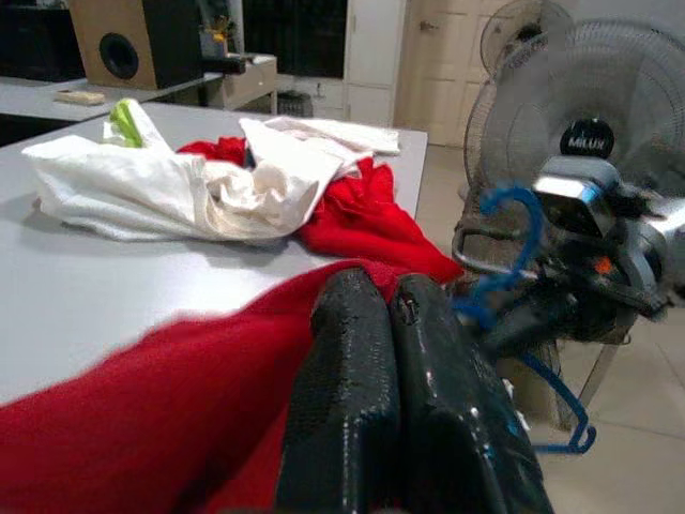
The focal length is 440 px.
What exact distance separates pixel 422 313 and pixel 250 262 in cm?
40.5

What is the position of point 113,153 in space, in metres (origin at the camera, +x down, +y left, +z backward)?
(-0.120, 0.258, -0.482)

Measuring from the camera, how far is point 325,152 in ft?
2.034

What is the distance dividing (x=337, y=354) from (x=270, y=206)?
0.416 meters

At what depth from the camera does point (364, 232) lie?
1.642ft

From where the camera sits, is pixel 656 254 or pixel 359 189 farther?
pixel 359 189

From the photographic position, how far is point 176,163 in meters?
0.497

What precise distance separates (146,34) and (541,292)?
1.181 metres

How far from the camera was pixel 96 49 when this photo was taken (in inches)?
44.97

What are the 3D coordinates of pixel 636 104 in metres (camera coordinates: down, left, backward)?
(-0.238, -0.442, -0.648)

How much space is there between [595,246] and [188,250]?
0.386 m

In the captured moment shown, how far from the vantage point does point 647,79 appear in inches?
24.91

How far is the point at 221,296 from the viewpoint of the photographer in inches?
16.22

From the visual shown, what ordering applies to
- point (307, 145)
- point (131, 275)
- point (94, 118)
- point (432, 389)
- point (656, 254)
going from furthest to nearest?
point (94, 118) > point (307, 145) > point (131, 275) > point (656, 254) > point (432, 389)

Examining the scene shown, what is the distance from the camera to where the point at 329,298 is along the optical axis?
0.267 ft

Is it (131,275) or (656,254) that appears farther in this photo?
(131,275)

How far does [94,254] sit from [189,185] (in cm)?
12.4

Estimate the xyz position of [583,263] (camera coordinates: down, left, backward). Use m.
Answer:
(0.002, -0.153, -0.276)

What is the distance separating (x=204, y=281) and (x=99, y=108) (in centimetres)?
69.9

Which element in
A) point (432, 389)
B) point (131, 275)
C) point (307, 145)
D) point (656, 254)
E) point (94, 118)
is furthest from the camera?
point (94, 118)

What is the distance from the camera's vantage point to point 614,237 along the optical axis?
26.9cm

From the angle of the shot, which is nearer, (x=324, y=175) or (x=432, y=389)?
(x=432, y=389)

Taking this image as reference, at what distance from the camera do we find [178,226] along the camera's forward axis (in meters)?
0.493
